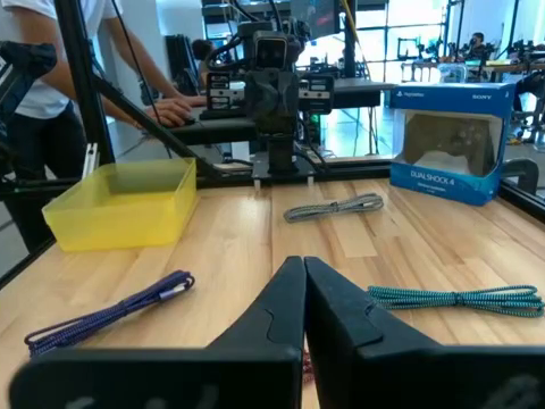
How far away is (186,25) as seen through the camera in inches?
196.31

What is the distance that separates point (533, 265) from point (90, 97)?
75.6 cm

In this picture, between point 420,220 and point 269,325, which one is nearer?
point 269,325

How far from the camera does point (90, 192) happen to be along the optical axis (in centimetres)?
65.7

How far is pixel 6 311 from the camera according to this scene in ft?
1.33

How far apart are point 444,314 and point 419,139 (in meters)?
0.39

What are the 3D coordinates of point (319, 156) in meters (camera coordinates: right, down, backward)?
(0.100, -0.102, -0.785)

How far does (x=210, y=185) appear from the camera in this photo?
2.504ft

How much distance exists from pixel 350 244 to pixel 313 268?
0.42 metres

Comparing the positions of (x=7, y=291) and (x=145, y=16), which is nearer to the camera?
(x=7, y=291)

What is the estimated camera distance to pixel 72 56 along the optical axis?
0.66 metres

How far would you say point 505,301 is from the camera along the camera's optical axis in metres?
0.36

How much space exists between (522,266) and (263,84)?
392mm

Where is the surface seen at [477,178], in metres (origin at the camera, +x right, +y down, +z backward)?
(0.329, -0.041, -0.590)

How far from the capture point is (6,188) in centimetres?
76.6

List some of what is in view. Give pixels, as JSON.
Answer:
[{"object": "person", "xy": [44, 100]}, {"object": "grey cord", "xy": [333, 207]}]

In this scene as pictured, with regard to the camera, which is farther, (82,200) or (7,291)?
(82,200)

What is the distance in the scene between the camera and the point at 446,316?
0.36 metres
